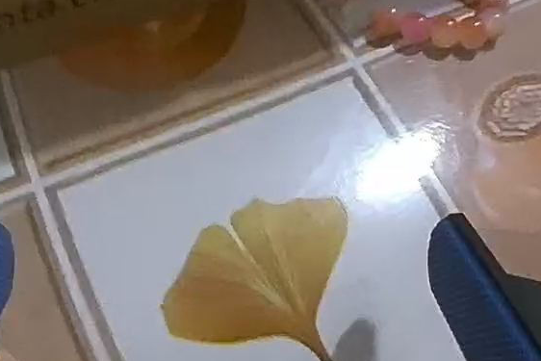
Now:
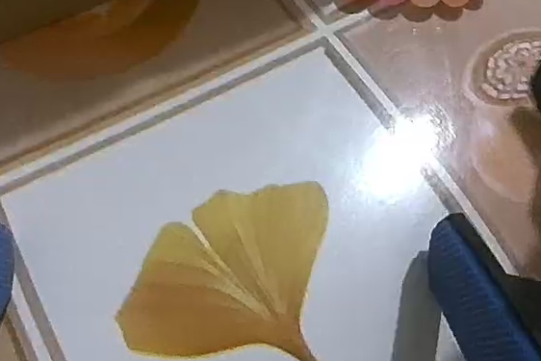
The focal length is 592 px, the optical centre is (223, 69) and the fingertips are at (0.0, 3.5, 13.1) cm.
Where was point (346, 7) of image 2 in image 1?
[373, 41]
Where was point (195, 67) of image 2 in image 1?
[238, 86]
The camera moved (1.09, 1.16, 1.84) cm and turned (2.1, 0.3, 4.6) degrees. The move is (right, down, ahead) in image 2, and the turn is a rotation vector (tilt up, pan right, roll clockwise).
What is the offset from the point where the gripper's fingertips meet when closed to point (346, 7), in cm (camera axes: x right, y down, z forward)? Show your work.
Match in image 1: (373, 41)
Lens distortion: small
Corrected for the turn = (373, 41) rotated by (-2.1, -0.3, -4.6) degrees = (368, 51)
Disparity in y = 51 − 7 = 44 px
Pixels from centre = 51 − 69 = -18 px
Depth = (focal length × move down − pixels from centre × move ahead) / disparity = (592 × 1.16 − (-18) × 1.84) / 44 = (686.72 − (-33.12)) / 44 = 719.84 / 44 = 16.4 cm
Right of the camera = (x − centre x) × depth / focal length = (346 − 223) × 16.4 / 592 = 3.4 cm
Down from the camera = (y − centre y) × depth / focal length = (7 − 69) × 16.4 / 592 = -1.7 cm
From the fingertips = (right, down, depth) − fingertips = (3.4, -1.7, 16.4) − (0.0, 3.5, 13.1) = (3.4, -5.2, 3.3) cm
Between the fingers? no
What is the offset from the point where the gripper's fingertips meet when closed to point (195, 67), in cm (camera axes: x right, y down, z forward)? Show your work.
Match in image 1: (238, 86)
Lens distortion: small
Corrected for the turn = (238, 86) rotated by (-2.1, -0.3, -4.6) degrees = (237, 107)
Disparity in x = 237 − 195 = 42 px
Pixels from centre = 237 − 223 = 14 px
Depth = (focal length × move right − pixels from centre × move ahead) / disparity = (592 × 1.09 − 14 × 1.84) / 42 = (645.28 − 25.76) / 42 = 619.52 / 42 = 14.8 cm
Right of the camera = (x − centre x) × depth / focal length = (195 − 223) × 14.8 / 592 = -0.7 cm
Down from the camera = (y − centre y) × depth / focal length = (67 − 69) × 14.8 / 592 = -0.1 cm
From the fingertips = (right, down, depth) − fingertips = (-0.7, -0.1, 14.8) − (0.0, 3.5, 13.1) = (-0.7, -3.6, 1.7) cm
Between the fingers? no
